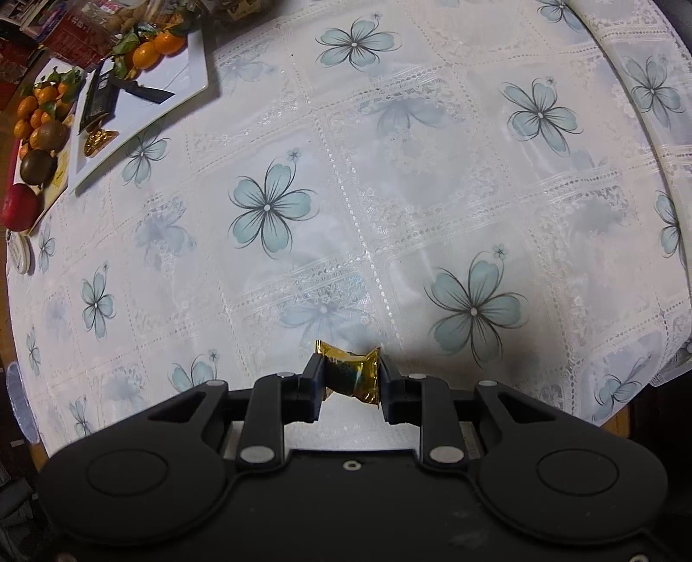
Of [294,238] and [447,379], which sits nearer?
[447,379]

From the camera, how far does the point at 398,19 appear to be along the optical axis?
24.2 centimetres

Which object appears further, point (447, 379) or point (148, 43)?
point (148, 43)

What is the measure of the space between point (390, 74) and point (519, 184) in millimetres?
146

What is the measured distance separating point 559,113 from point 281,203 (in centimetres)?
26.0

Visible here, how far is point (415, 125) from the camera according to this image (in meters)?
0.237

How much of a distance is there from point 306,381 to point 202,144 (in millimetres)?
270

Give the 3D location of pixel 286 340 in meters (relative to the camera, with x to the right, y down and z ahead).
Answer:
(-0.054, 0.046, 0.249)

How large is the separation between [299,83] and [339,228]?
149 mm

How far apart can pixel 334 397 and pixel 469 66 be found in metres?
0.309

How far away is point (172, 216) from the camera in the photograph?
27.2 centimetres

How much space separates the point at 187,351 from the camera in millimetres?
265

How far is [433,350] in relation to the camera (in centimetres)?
23.1

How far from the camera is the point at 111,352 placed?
28.3 cm

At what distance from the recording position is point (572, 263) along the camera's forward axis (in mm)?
210

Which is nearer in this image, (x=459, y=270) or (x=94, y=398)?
(x=459, y=270)

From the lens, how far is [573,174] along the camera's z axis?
0.698 feet

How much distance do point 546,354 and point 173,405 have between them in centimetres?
24.3

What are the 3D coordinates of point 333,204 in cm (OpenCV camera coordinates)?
(-1.6, -6.2, 24.7)

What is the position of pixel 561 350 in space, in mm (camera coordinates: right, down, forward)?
(157, 51, 205)

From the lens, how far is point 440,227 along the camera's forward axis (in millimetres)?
232
